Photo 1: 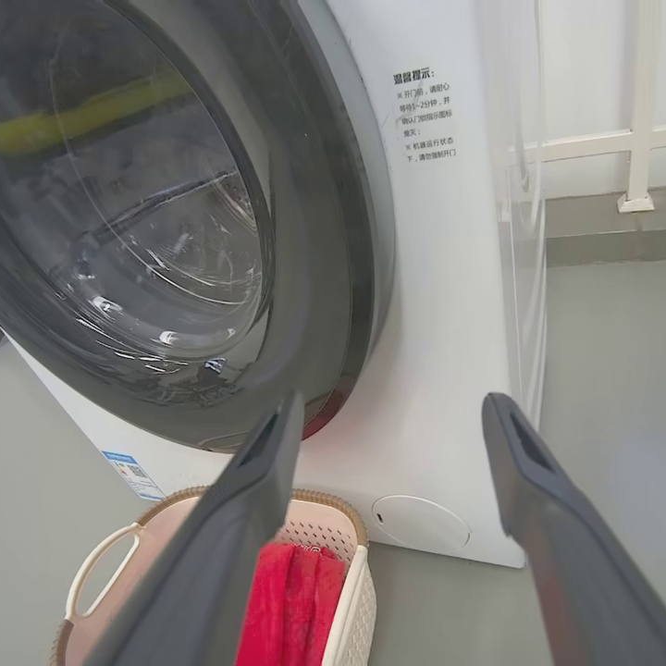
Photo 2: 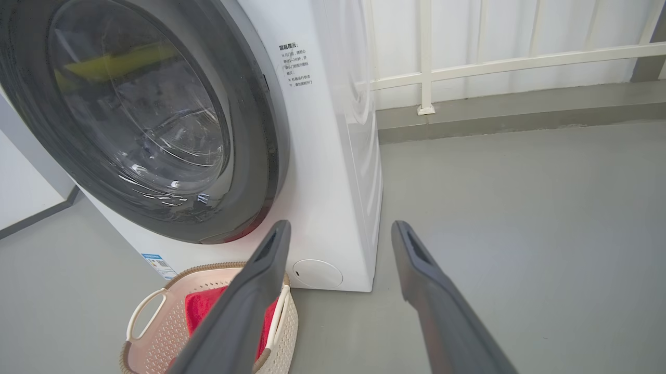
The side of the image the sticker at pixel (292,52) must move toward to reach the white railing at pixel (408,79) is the right.
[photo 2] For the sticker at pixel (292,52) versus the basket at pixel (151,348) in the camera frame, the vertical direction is up.
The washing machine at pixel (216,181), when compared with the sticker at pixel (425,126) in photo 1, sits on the left.
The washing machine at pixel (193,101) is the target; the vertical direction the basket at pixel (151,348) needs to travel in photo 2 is up.
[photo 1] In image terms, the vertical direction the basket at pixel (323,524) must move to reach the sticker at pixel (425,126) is up.
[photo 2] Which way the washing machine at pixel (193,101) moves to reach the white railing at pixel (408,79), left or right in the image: right.
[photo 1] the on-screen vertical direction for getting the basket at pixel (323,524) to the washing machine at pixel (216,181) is up
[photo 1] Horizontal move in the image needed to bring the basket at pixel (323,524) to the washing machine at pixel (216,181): left.
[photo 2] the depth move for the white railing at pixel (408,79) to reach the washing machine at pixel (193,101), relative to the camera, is closer
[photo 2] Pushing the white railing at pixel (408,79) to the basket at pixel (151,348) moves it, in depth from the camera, closer
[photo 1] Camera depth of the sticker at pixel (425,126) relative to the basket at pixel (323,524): closer.
